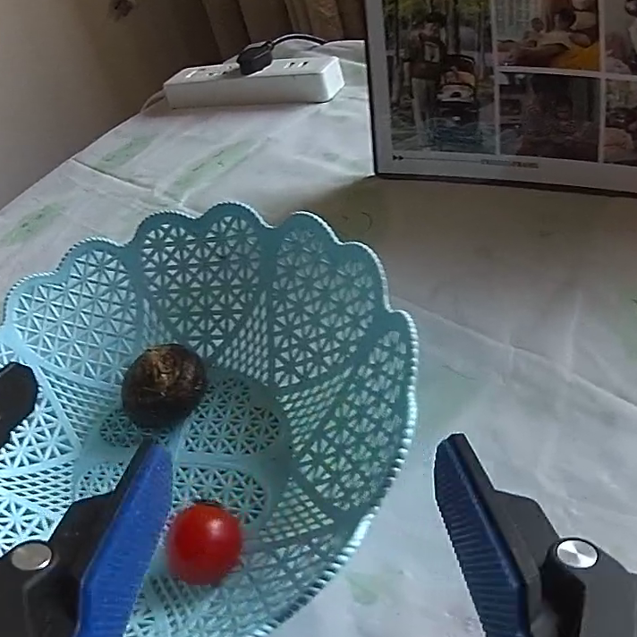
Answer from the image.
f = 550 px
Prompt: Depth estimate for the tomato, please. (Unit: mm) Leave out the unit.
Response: 176

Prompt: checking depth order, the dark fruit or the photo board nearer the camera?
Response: dark fruit

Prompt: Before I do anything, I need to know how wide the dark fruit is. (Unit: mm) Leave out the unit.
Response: 43

